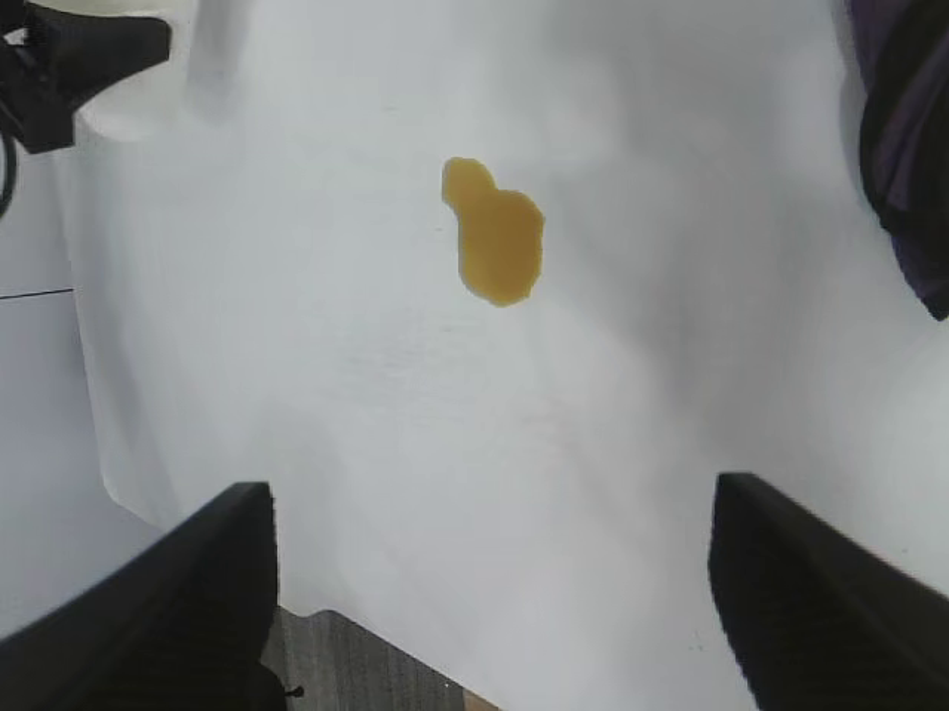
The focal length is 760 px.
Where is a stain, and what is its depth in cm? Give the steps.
Position in the image: (498, 221)
Edge pixels: (483, 166), (515, 302)
Span in the image = sqrt((515 - 483)^2 + (302 - 166)^2) = 140 px
Actual span ≈ 6.6 cm
Distance from the camera = focal length * actual span / span in the image = 760 * 6.6 / 140 = 35.8 cm
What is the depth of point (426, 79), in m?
0.38
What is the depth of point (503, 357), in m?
0.37
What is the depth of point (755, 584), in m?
0.10
